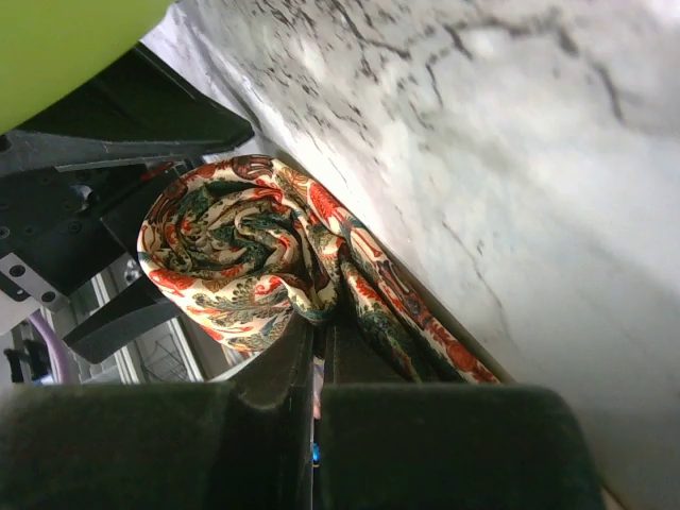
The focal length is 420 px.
What's the distance to the surface at (406, 140) from the camera position?
=> 6.5 cm
How far is the surface at (409, 296) from where the picture was taken?
=> 9.1 cm
Depth reading at the surface at (165, 230)?
=> 13.5 cm
Is the surface at (595, 460) nearer the camera than the surface at (470, 454), or is it the reverse?
=> The surface at (470, 454)
depth of the surface at (459, 287)
=> 7.4 cm
I'd like the distance from the camera to the surface at (258, 202).
=> 13.8 cm
